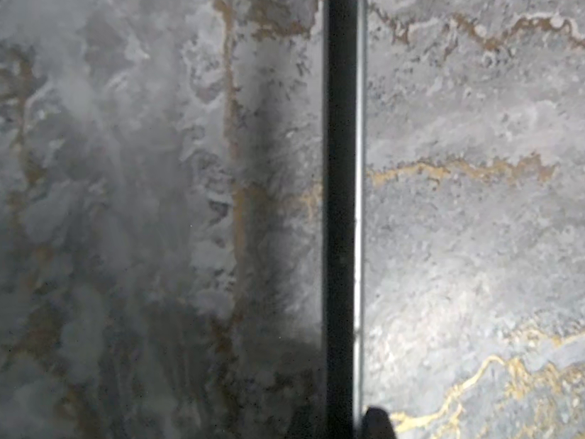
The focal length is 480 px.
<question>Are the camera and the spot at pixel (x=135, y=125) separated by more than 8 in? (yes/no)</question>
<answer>no</answer>
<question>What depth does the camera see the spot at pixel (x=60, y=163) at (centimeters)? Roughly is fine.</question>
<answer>9 cm</answer>
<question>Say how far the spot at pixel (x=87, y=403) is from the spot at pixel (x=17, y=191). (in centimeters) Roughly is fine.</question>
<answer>4 cm</answer>
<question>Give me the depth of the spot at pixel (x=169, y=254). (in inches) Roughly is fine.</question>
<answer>4 in</answer>
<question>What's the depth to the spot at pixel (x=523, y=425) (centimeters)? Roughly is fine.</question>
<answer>11 cm</answer>
